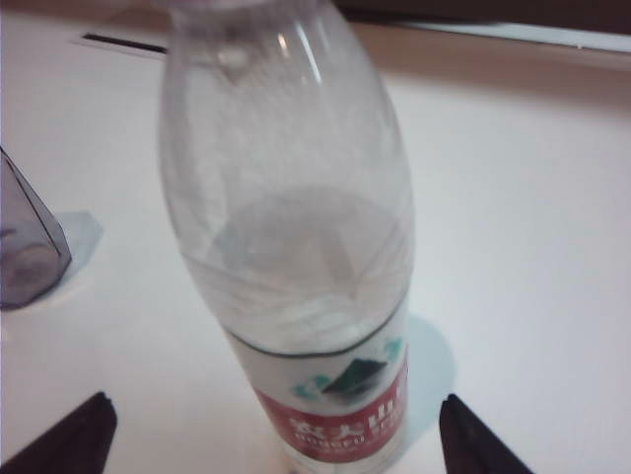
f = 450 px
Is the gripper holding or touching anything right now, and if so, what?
Nothing, it looks empty
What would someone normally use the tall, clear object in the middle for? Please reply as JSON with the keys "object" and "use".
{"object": "plastic bottle", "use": "holding drinking water"}
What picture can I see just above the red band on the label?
A dark green mountain shape
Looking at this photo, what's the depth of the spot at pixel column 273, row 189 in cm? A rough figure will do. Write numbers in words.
thirty-five centimetres
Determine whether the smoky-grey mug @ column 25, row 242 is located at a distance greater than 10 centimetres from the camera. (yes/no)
yes
